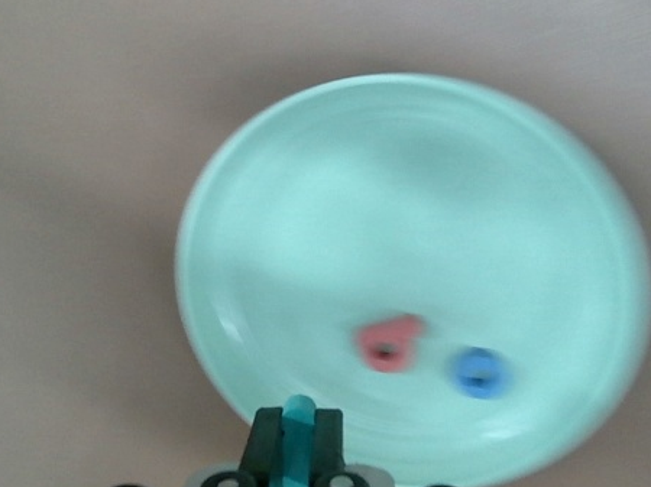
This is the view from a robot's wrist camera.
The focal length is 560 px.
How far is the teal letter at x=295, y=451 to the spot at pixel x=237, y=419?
18.0 centimetres
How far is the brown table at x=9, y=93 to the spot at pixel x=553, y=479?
33.8 centimetres
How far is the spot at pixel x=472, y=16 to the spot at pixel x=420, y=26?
2.1 centimetres
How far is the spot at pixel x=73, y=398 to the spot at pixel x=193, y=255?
15.3 centimetres
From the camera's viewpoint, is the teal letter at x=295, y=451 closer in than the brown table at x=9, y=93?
Yes
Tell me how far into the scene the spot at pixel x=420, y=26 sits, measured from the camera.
22.5 centimetres
